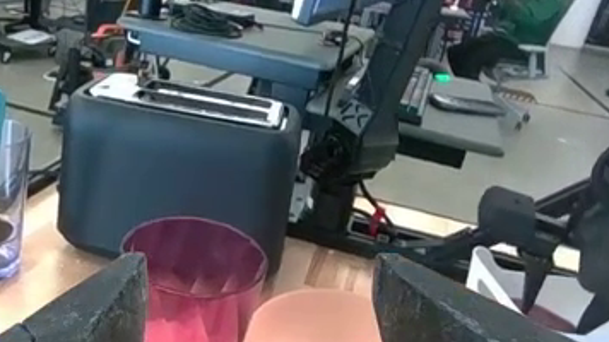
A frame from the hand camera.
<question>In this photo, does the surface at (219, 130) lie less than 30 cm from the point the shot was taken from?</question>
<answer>nope</answer>
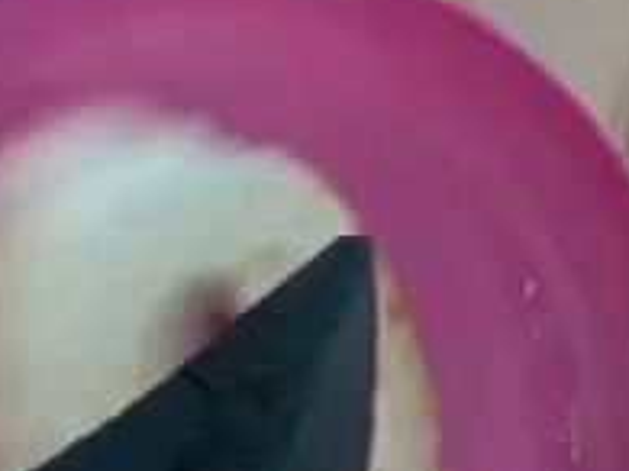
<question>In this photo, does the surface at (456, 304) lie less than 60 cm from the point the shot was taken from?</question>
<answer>yep</answer>
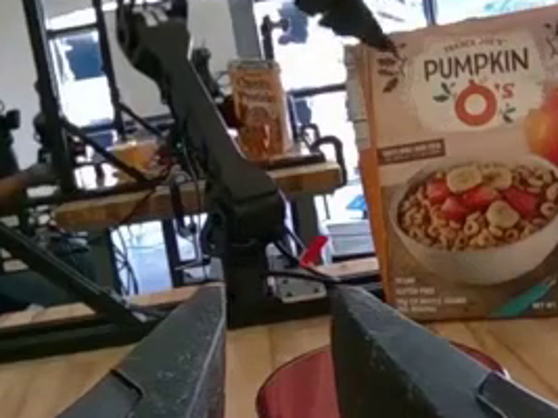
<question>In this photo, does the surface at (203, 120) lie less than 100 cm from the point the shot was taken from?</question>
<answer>yep</answer>
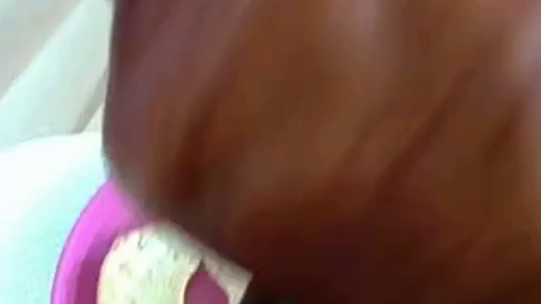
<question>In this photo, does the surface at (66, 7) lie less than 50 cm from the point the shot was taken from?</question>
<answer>yep</answer>
